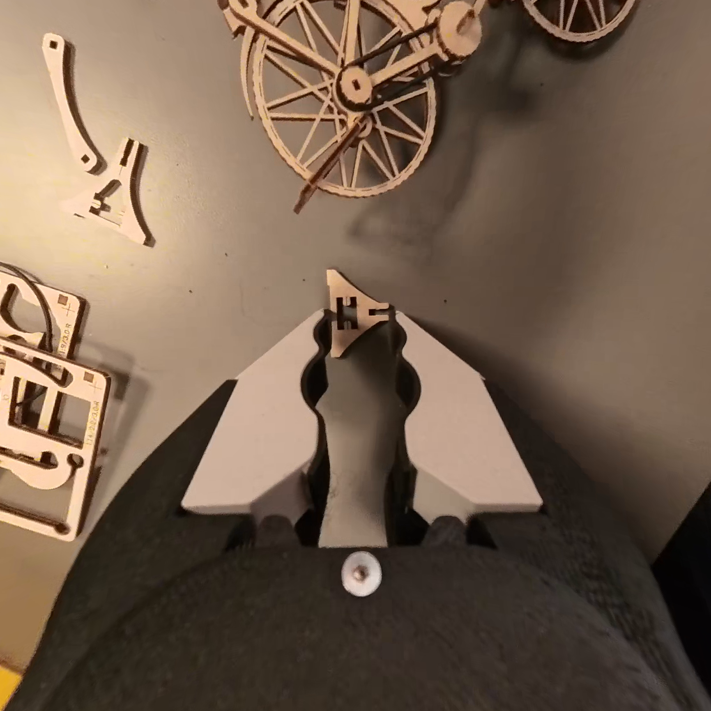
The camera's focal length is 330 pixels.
1. Order pixel (315, 367) and pixel (539, 267) by distance to the camera: which is closest?
Pixel (315, 367).
2. Could you estimate how far pixel (346, 449) is from the camera? In centimetres, please.
16.2 centimetres.
3. Please estimate how far pixel (539, 267) lies from pixel (510, 4). In centimetres, please.
11.2 centimetres.
4. what is distance of pixel (115, 309) to the camera
In centimetres, please.
15.8 centimetres.
5. Please tell me the depth of pixel (510, 4) as seen from the camera. In centimetres, please.
13.6 centimetres.
6. how far away is pixel (616, 355) from the camera in this shot
In centimetres, please.
15.2 centimetres.
7. Give me the depth of pixel (496, 258). In centimetres, please.
14.9 centimetres.
8. Please estimate how far pixel (315, 367) lies from pixel (496, 258). In centimetres, please.
10.3 centimetres.
